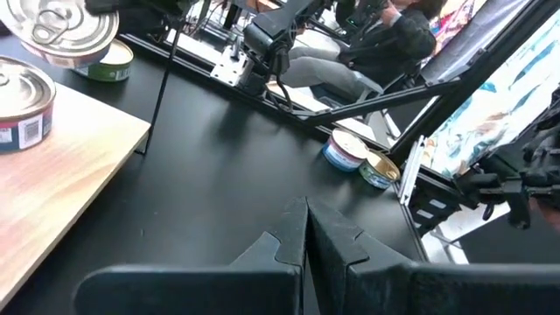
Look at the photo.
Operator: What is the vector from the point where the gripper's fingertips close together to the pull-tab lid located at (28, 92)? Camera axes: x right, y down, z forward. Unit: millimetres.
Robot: (-225, -77, 128)
